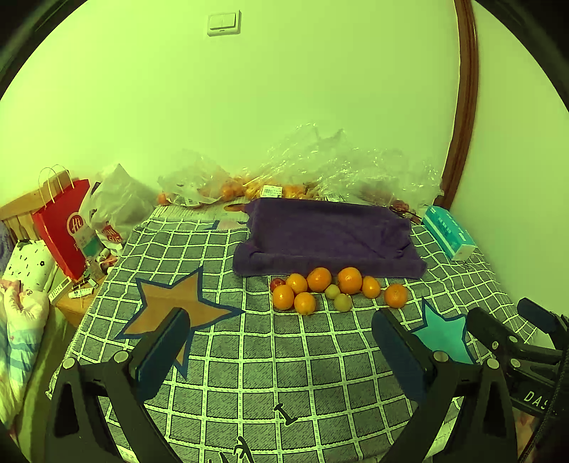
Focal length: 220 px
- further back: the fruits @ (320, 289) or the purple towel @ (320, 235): The purple towel.
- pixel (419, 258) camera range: 37 cm.
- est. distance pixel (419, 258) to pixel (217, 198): 47 cm.
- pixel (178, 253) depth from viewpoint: 39 cm.
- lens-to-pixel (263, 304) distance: 32 cm.
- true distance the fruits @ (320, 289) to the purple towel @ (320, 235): 16 cm.
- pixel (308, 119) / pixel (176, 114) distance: 38 cm.
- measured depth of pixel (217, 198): 51 cm.
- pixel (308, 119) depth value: 53 cm.
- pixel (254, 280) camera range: 35 cm.
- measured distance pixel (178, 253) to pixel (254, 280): 17 cm.
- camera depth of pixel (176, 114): 49 cm.
